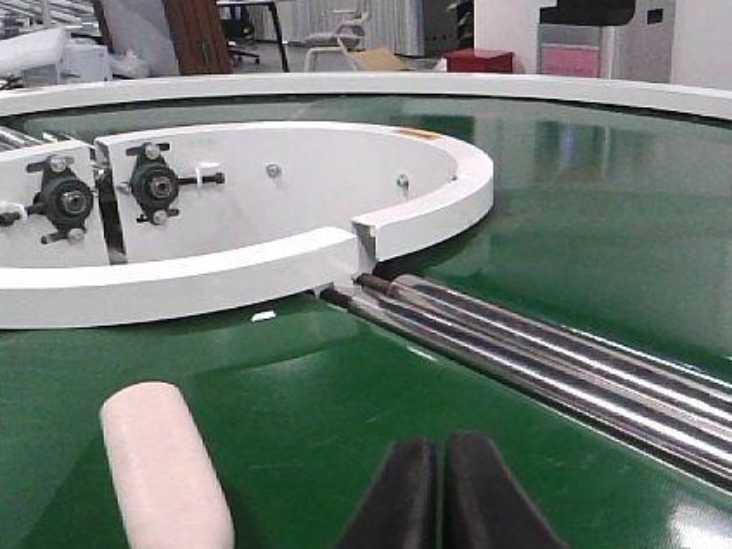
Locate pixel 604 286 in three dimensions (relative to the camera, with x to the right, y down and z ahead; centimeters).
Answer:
(19.4, 1.0, 67.7)

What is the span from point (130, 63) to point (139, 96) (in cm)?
61.9

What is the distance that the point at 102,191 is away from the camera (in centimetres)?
109.5

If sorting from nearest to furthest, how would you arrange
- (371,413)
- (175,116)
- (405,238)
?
1. (371,413)
2. (405,238)
3. (175,116)

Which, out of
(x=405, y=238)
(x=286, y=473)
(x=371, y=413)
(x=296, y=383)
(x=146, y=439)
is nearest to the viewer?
(x=146, y=439)

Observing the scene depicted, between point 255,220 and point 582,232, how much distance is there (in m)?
0.512

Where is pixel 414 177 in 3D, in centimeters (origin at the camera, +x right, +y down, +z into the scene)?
(6.1, -12.0, 105.1)

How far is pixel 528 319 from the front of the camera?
624 millimetres

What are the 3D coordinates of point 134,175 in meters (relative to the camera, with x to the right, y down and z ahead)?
(-0.292, -0.125, 1.113)

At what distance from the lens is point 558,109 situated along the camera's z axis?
144.4cm

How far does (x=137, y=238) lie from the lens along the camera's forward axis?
44.81 inches

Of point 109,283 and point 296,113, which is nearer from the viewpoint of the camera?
point 109,283

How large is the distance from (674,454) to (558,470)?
6.5 centimetres

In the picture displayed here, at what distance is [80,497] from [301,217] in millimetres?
748

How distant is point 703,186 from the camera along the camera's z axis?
3.118ft

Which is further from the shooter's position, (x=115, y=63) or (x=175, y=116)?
(x=115, y=63)

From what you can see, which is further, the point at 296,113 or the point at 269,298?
the point at 296,113

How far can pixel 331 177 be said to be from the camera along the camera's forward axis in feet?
3.755

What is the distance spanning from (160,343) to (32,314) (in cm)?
9.9

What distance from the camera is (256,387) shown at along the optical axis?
21.46 inches

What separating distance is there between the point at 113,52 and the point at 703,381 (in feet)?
6.862

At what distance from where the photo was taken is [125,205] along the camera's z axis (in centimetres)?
112.2

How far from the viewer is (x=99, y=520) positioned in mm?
426
